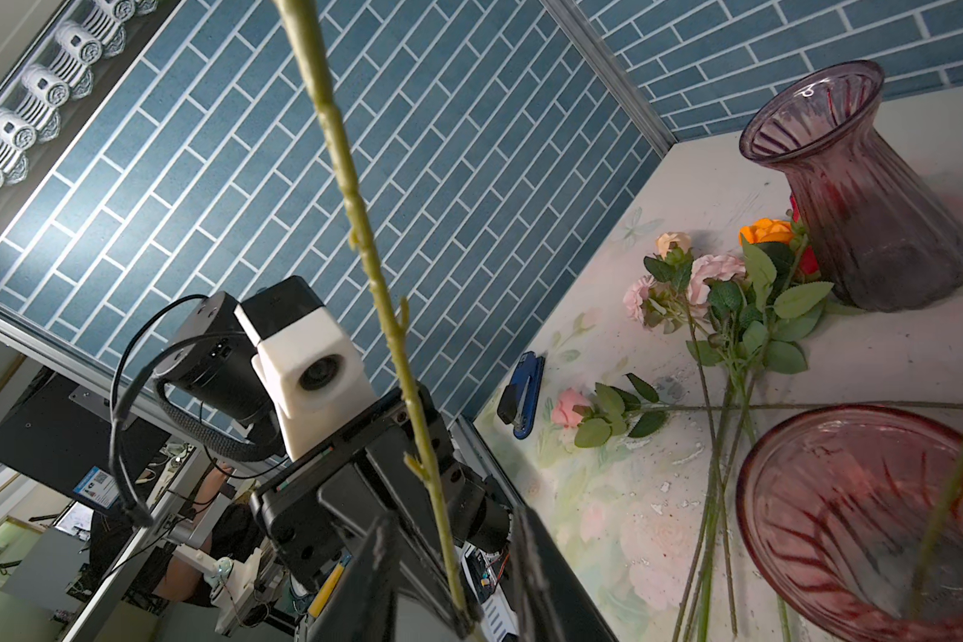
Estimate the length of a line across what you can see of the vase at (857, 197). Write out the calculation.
Real span ~ 22.9 cm
Edges: (796, 82), (916, 308)
Apparent span = sqrt((916 - 796)**2 + (308 - 82)**2) = 256 px
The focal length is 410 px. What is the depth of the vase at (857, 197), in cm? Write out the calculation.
Distance = focal length * real span / apparent span = 410 * 22.9 / 256 = 36.7 cm
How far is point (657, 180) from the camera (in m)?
0.847
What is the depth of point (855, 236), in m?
0.367
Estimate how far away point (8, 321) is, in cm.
64.1
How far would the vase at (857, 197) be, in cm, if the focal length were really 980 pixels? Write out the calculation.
Distance = focal length * real span / apparent span = 980 * 22.9 / 256 = 87.7 cm
